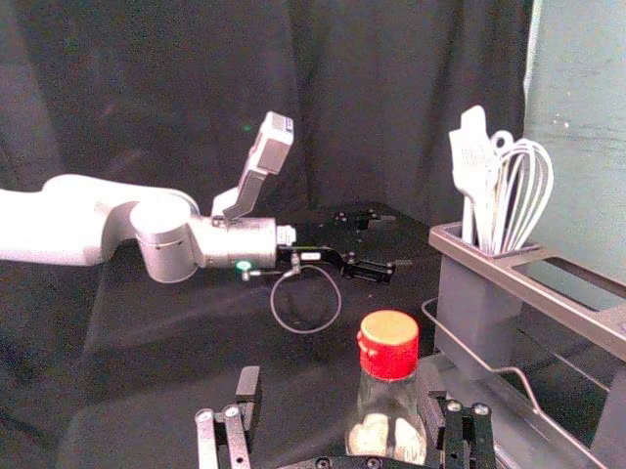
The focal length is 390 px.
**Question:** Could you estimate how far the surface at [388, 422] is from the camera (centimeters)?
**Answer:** 19.4 centimeters

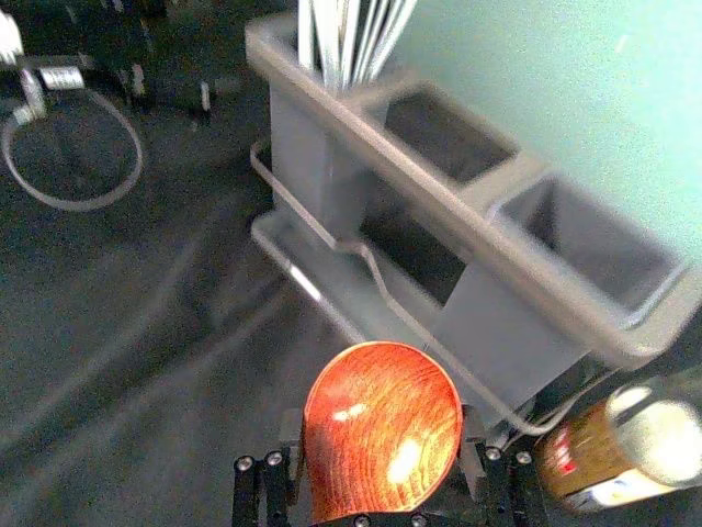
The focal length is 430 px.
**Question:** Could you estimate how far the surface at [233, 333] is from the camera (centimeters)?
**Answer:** 30.0 centimeters

